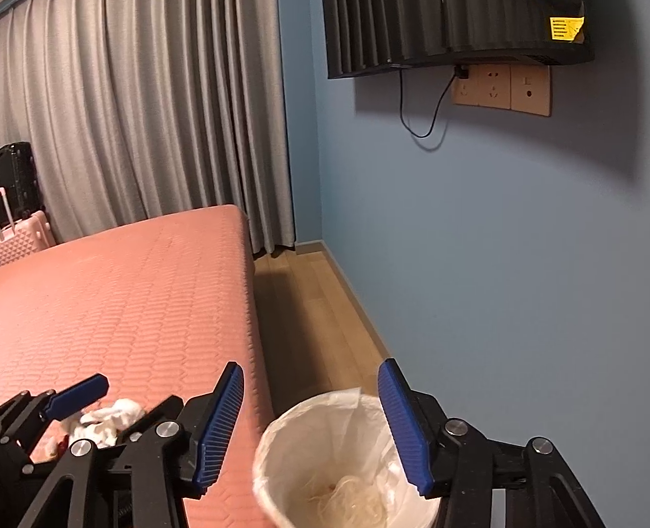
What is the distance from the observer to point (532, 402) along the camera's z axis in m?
0.44

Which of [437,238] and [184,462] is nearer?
[184,462]

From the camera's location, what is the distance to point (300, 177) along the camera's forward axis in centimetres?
173.9

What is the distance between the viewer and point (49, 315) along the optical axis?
623mm

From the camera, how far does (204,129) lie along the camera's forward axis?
1.46 meters

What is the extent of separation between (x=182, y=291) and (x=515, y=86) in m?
0.83

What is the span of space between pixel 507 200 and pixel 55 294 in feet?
4.06

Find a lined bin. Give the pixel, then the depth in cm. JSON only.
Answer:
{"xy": [344, 483], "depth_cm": 44.7}

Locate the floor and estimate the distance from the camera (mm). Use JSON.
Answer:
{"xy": [309, 303], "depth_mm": 1492}

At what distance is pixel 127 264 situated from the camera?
85.5cm

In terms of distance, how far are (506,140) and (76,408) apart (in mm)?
647

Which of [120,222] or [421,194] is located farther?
[120,222]

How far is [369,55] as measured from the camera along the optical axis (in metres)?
0.64

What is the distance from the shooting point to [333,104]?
1.27 m

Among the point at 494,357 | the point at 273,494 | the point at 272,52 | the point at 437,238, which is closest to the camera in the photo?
the point at 273,494

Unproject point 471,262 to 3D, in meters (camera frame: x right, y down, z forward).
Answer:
(0.313, -0.009, 0.609)

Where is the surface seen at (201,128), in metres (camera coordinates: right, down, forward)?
(-0.642, -0.739, 1.449)

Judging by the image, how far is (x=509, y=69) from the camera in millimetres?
367

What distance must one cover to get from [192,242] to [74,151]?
1.19 metres
